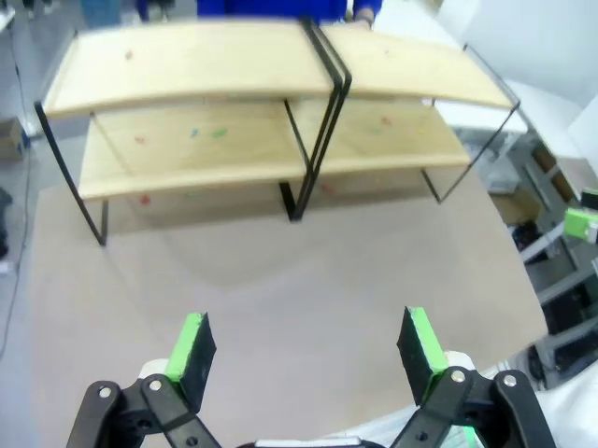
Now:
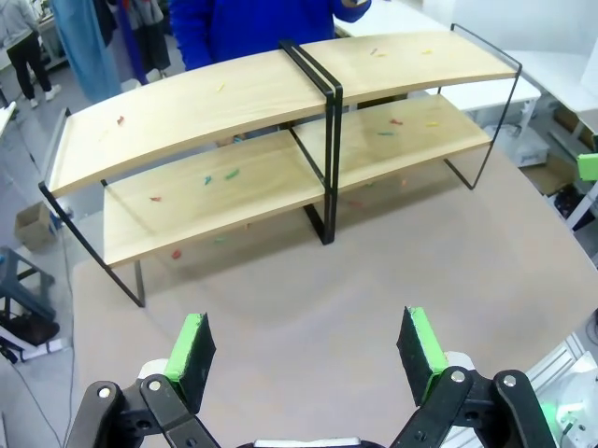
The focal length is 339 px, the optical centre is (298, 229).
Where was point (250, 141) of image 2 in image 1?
[244, 104]
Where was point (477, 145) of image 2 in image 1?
[458, 163]
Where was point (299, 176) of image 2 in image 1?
[284, 151]
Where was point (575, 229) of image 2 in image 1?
[526, 263]
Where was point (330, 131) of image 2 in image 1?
[328, 116]
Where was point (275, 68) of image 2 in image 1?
[290, 41]
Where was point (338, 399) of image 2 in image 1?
[277, 370]
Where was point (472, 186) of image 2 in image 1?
[440, 199]
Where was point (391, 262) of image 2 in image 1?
[350, 251]
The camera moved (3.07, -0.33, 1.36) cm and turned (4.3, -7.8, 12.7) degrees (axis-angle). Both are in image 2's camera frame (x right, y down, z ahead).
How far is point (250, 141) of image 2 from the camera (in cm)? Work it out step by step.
Match in image 1: (244, 104)
Lens distortion: too large to triangulate
Depth by eye ≈ 66.9 cm
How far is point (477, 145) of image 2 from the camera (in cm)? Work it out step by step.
Match in image 1: (458, 163)
Lens distortion: too large to triangulate
Depth by eye ≈ 64.9 cm
